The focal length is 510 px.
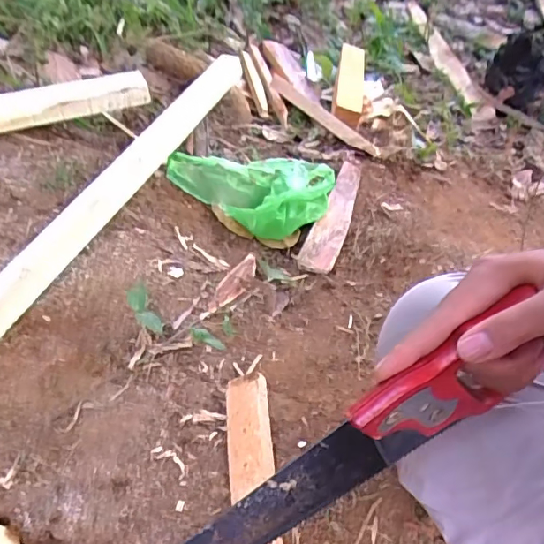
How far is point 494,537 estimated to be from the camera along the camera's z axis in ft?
1.203

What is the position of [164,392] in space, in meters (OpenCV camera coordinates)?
(-0.109, 0.127, 0.535)

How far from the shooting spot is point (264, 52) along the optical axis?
4.164 ft

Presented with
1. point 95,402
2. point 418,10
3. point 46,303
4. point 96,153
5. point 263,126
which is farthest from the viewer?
point 418,10

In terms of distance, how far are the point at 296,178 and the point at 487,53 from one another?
1053mm

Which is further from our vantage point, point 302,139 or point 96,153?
point 302,139

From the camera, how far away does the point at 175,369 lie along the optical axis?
555mm

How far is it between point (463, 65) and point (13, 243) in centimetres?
133.2

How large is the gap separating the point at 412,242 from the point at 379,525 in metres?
0.509

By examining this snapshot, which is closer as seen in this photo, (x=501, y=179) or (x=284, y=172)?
(x=284, y=172)

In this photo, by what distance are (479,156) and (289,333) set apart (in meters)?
0.790

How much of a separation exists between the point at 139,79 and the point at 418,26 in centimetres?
122.3

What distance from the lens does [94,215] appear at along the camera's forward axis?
67.2cm

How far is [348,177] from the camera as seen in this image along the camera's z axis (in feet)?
3.070

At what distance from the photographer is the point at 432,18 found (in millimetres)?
1647

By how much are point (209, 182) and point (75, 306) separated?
1.106 feet

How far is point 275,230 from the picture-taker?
80.0 cm

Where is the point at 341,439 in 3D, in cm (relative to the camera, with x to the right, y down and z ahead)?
(4.2, 10.2, 29.6)

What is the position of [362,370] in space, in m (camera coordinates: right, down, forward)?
(0.119, 0.129, 0.644)

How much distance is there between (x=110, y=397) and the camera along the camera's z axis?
0.519 meters

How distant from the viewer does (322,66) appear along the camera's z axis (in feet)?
4.138

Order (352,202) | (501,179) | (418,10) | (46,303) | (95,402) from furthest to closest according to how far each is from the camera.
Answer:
(418,10) > (501,179) > (352,202) > (46,303) > (95,402)

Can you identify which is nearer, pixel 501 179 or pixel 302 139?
pixel 302 139
